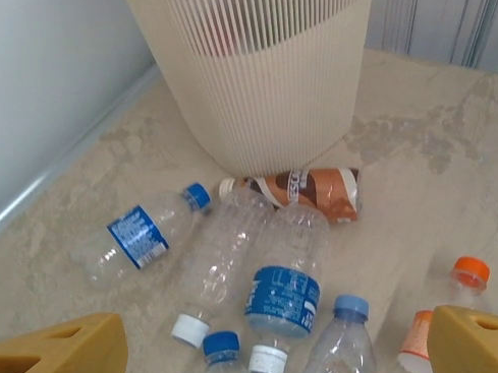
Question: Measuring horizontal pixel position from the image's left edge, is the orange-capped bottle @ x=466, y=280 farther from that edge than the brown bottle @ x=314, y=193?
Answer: Yes

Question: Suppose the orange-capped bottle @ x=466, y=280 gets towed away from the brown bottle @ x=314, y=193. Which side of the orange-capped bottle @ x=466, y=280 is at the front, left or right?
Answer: Right

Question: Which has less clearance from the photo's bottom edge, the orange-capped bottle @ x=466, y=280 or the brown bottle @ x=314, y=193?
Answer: The orange-capped bottle

